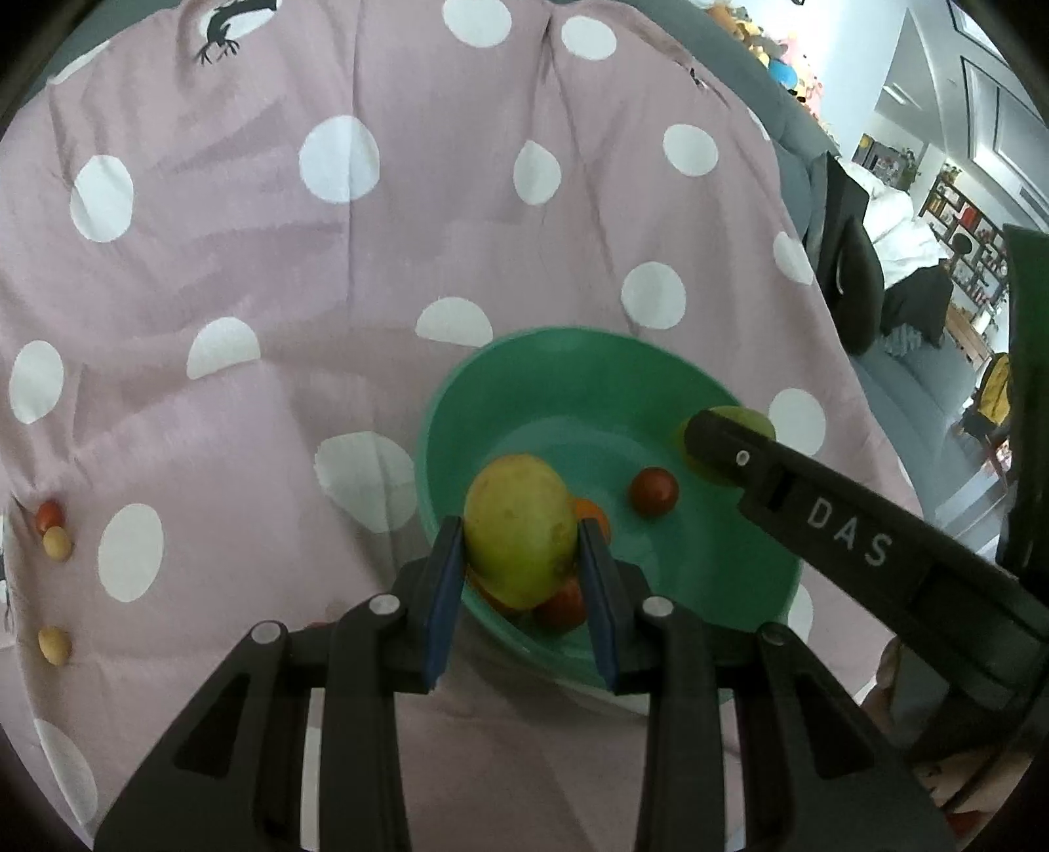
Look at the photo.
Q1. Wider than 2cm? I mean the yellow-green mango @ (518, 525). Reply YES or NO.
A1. YES

